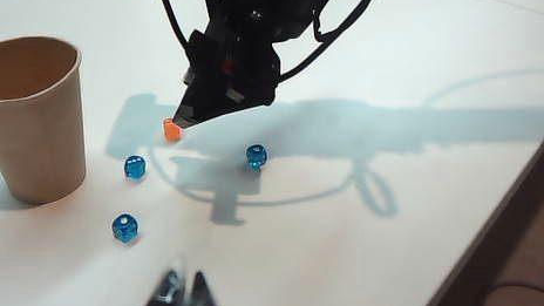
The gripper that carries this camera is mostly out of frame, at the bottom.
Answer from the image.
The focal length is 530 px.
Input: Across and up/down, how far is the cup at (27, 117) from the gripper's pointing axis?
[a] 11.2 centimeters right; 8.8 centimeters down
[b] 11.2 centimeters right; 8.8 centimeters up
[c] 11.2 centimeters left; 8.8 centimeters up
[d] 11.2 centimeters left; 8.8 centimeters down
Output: [d]
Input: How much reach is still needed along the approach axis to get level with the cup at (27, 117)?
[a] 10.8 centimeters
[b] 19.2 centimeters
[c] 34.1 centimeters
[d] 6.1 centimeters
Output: [b]
